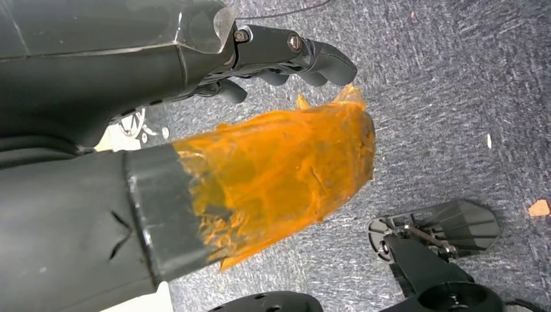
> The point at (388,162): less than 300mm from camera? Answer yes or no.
no
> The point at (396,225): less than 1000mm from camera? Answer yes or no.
yes
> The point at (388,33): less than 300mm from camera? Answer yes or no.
no
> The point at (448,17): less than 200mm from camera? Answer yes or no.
no
